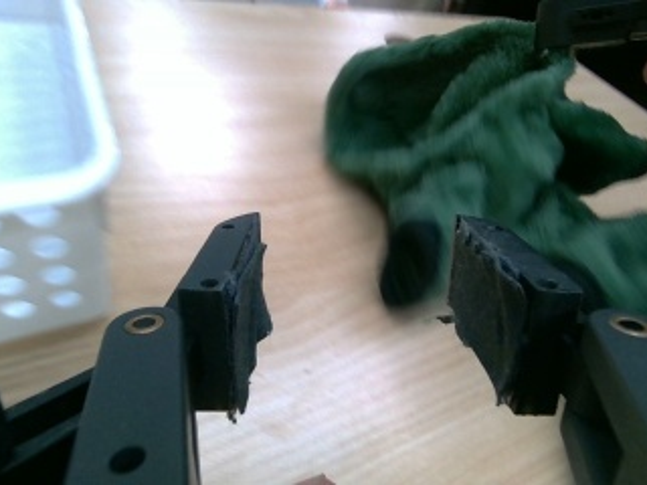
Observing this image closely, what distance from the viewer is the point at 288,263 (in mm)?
221

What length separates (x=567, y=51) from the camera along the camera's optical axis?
0.759 ft

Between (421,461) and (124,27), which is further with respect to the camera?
(124,27)

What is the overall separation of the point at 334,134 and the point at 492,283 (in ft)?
0.722

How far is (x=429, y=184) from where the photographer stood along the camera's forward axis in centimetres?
23.3

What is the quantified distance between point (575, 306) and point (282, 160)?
0.224m

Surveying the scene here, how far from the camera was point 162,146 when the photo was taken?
254mm

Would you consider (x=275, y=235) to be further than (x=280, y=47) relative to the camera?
No

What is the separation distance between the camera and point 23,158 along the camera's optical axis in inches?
8.59

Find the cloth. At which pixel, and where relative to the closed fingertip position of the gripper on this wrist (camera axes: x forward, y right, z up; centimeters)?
[492,172], offset (11.8, 8.1, 4.3)

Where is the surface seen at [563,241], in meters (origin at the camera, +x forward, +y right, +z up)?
(0.223, 0.121, 0.001)

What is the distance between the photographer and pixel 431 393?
194mm

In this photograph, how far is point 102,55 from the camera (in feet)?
0.991

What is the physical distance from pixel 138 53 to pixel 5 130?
0.124 m

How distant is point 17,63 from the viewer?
0.881ft

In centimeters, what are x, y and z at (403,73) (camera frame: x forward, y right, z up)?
(26.9, 4.9, 10.4)

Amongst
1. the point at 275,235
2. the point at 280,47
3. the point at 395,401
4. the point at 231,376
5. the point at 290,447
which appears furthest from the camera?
the point at 280,47

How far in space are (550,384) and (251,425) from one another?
0.117 meters
